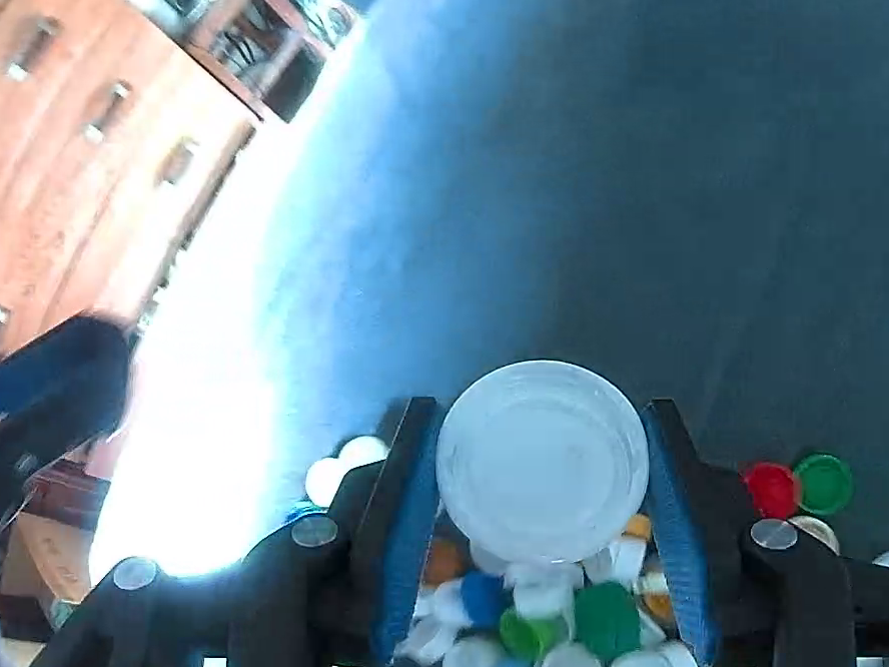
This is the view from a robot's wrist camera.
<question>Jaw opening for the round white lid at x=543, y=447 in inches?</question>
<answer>1.5 inches</answer>
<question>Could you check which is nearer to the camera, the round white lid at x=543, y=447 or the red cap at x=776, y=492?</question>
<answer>The round white lid</answer>
